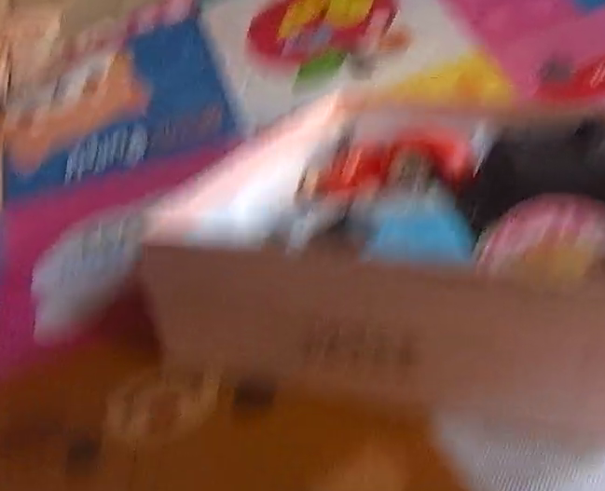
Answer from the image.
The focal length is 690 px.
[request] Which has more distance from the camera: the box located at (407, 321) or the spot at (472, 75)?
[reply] spot at (472, 75)
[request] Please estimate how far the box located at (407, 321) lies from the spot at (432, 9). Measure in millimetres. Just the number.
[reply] 405
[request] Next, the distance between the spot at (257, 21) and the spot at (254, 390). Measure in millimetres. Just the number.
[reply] 414
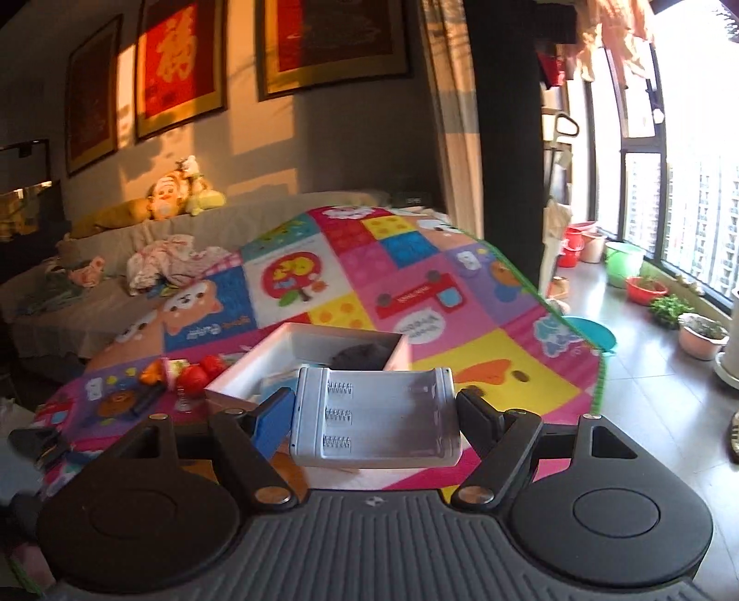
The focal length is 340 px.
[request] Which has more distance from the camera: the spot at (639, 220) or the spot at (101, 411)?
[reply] spot at (639, 220)
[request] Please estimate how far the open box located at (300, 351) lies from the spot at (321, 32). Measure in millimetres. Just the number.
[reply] 1517
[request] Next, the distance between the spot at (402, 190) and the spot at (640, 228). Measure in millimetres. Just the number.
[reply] 2423
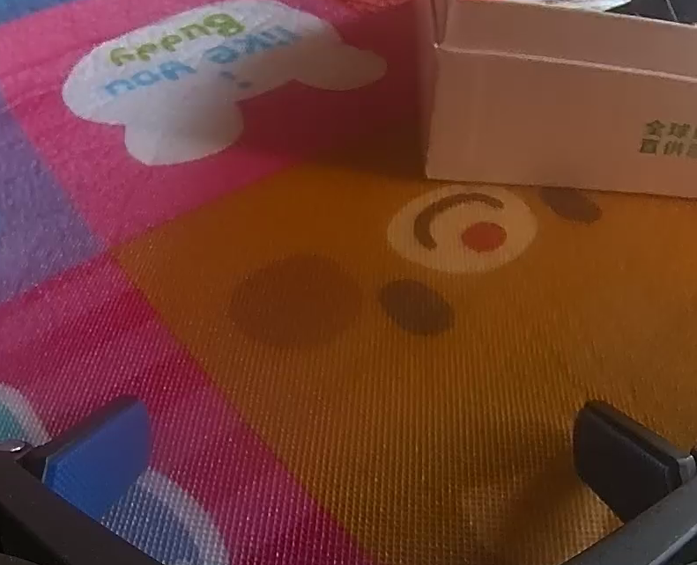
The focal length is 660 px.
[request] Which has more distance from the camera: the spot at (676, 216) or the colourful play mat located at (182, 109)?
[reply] colourful play mat located at (182, 109)
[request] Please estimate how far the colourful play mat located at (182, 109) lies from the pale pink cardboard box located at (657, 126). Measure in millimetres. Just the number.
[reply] 190
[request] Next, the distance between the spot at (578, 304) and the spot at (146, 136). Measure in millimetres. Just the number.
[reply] 176
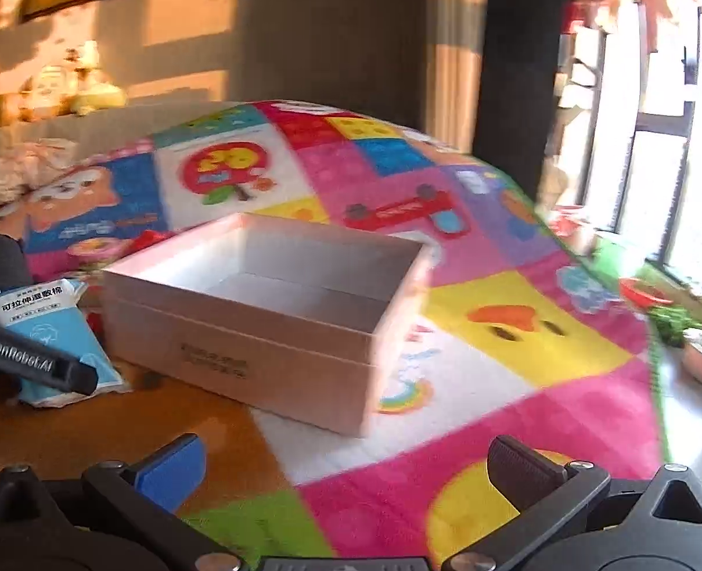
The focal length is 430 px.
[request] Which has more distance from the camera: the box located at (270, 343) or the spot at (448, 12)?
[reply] spot at (448, 12)
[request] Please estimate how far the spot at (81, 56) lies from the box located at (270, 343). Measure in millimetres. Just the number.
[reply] 1739
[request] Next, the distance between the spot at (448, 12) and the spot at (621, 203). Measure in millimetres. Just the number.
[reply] 2670
